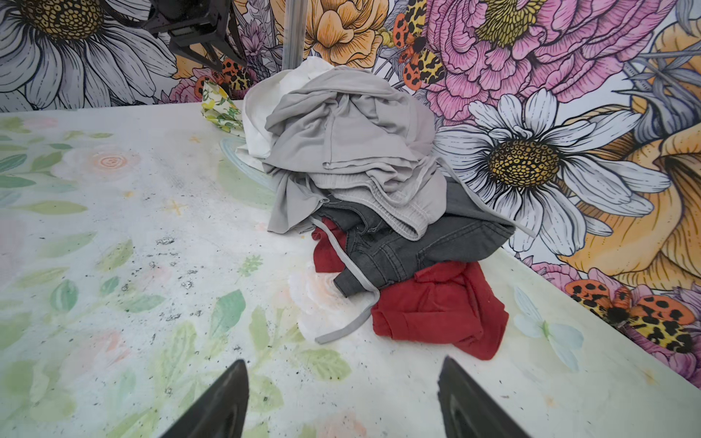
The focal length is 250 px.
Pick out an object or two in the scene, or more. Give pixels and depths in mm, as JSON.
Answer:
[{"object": "red garment", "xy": [436, 307], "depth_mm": 289}]

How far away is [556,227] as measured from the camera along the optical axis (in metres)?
0.424

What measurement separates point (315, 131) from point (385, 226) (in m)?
0.193

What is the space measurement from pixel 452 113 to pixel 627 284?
1.270 ft

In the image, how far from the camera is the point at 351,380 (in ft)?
0.804

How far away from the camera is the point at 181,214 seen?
0.335 m

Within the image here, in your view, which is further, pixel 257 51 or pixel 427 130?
pixel 257 51

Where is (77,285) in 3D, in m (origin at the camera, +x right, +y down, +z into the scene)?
(-0.267, 0.050, 0.245)

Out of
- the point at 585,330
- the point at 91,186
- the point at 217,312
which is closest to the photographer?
the point at 217,312

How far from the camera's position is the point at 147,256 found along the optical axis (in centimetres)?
28.2

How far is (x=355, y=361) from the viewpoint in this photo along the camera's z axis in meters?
0.259

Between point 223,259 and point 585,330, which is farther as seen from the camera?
point 585,330

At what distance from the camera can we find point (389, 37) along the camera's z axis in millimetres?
520

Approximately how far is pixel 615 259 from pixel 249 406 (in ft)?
1.794

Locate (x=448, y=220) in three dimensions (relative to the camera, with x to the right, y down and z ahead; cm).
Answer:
(14.1, -1.3, 33.0)

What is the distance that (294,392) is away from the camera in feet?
0.744

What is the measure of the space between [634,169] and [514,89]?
7.67 inches

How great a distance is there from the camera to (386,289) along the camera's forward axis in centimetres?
30.8
